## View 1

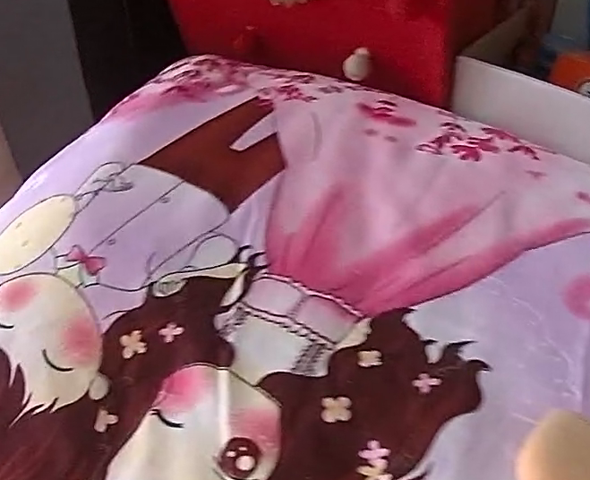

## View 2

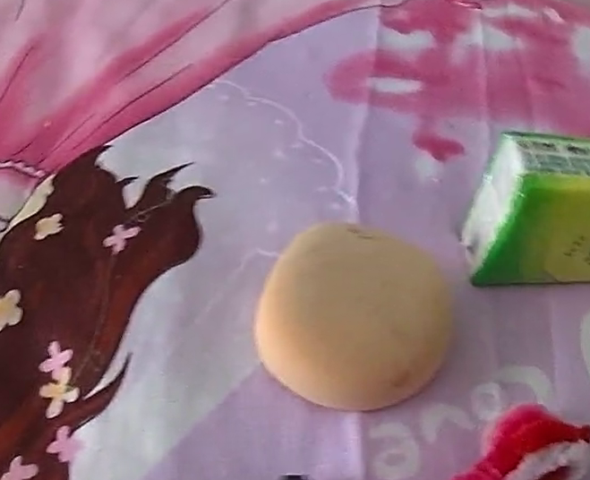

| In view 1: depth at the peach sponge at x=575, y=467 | 18 cm |
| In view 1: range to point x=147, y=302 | 28 cm |
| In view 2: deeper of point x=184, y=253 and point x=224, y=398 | point x=184, y=253 |
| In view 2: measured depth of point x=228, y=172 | 18 cm |
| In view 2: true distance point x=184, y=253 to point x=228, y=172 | 3 cm |
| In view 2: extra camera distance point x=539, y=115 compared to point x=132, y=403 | 7 cm |
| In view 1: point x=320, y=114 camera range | 41 cm |
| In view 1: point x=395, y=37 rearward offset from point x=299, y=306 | 13 cm |
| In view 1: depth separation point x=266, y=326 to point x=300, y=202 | 6 cm |
